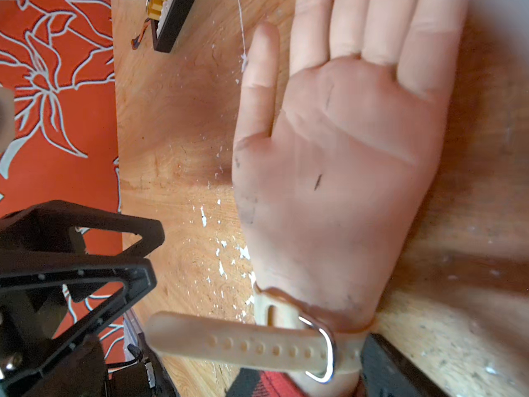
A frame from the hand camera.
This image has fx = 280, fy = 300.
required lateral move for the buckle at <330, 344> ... right
